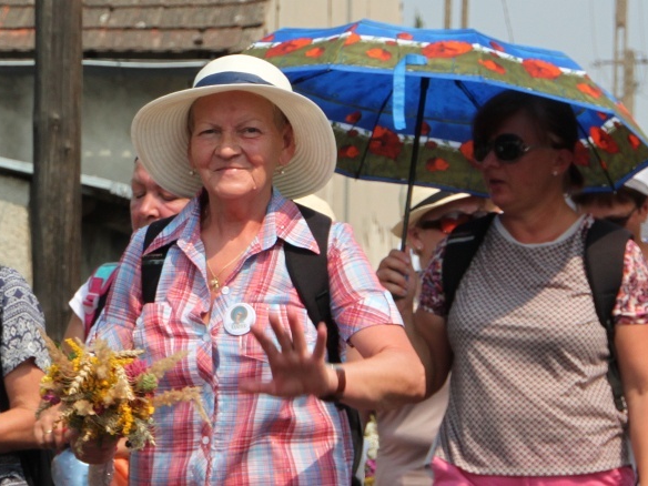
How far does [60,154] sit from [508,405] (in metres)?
6.77

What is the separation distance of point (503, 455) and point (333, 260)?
1245mm

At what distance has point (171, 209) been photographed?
367 inches

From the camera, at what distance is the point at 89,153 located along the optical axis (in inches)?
835

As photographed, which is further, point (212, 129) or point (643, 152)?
point (643, 152)

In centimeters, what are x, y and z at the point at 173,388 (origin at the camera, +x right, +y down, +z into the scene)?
(-42, 40, 613)

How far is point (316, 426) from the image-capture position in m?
6.10

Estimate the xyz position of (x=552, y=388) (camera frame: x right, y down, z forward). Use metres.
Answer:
(0.72, 0.46, 7.05)

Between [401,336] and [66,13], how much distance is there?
312 inches

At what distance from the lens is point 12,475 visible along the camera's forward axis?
7.00 metres

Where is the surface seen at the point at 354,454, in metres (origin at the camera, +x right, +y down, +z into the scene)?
(0.09, 0.61, 6.41)

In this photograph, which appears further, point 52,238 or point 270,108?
point 52,238

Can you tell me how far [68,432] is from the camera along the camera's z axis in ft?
19.5

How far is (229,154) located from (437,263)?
4.59 ft

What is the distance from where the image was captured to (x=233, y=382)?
6.01 meters

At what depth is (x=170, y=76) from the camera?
20277 mm

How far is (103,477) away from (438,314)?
1.59 meters

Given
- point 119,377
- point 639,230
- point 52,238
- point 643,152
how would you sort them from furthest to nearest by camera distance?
point 52,238, point 639,230, point 643,152, point 119,377

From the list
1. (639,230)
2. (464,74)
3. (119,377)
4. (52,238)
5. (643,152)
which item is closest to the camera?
(119,377)

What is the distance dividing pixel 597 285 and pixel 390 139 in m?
2.19

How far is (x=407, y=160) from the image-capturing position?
9129 mm

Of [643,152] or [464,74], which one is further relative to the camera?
[643,152]

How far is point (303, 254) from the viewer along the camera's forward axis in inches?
246
